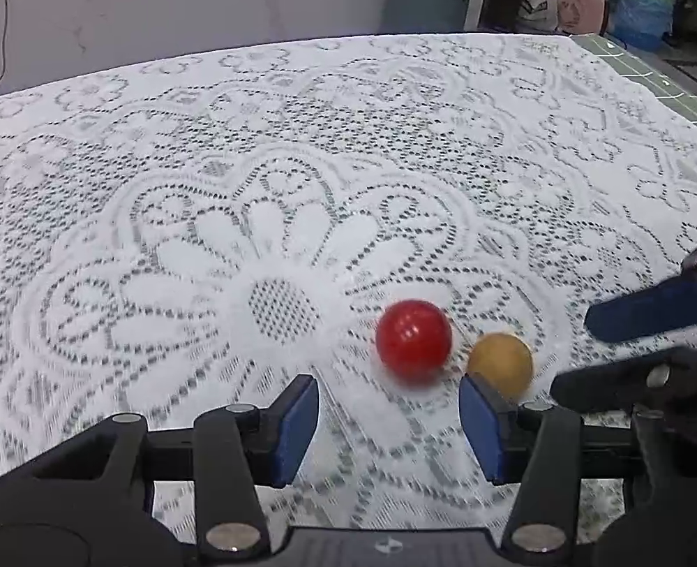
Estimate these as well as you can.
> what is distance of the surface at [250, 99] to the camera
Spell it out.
thirty-five centimetres
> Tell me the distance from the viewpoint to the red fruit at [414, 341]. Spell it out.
nineteen centimetres
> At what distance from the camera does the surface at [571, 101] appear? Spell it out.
forty centimetres
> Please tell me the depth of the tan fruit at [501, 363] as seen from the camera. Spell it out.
nineteen centimetres
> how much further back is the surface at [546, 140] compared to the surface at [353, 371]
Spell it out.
fourteen centimetres
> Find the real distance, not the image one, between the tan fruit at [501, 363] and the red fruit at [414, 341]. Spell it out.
three centimetres
